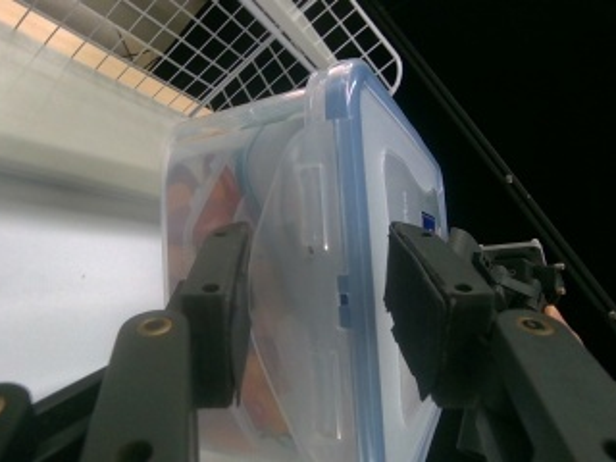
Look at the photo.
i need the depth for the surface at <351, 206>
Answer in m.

0.099

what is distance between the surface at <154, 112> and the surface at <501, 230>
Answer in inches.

39.2

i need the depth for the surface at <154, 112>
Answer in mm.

449

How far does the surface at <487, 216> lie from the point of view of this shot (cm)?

117.6

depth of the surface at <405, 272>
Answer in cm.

9.3

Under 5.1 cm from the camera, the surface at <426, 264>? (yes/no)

No.

